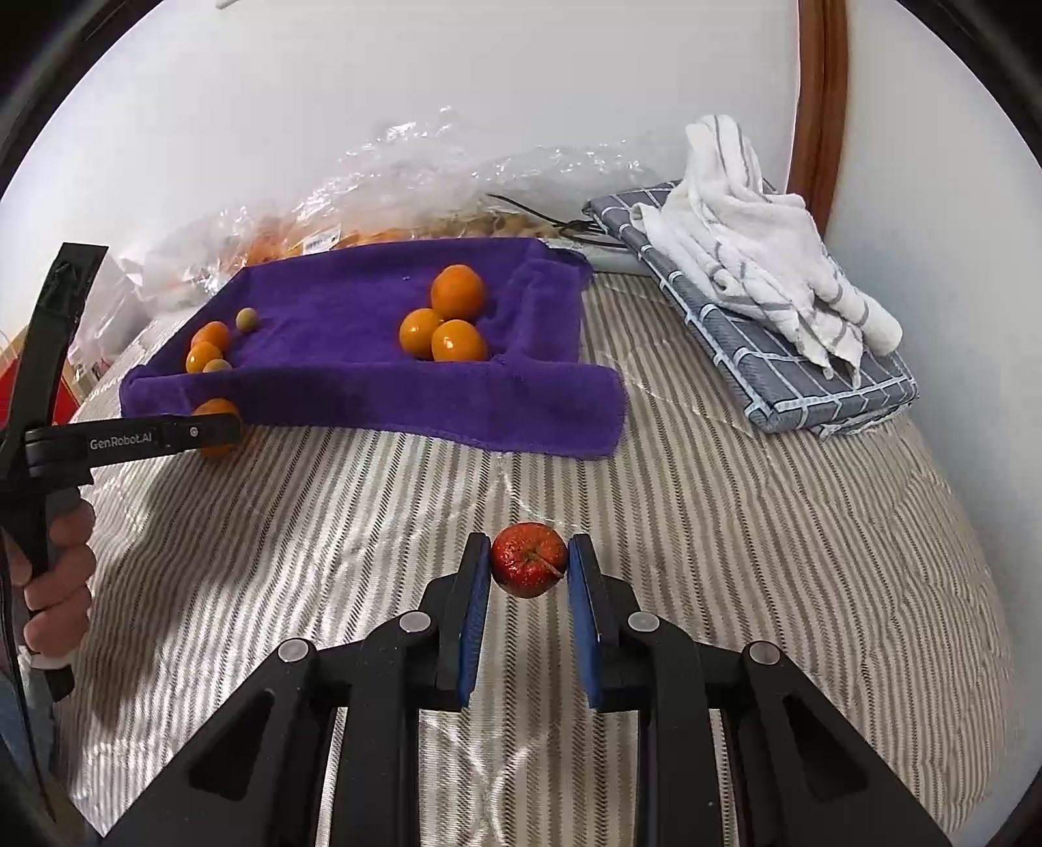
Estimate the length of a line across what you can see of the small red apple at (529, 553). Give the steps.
Actual size ≈ 2.2 cm
Edges: (529, 522), (529, 597)
Size in the image = 597 − 522 = 75 px
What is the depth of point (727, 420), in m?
0.221
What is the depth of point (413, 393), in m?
0.199
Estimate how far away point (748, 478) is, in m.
0.190
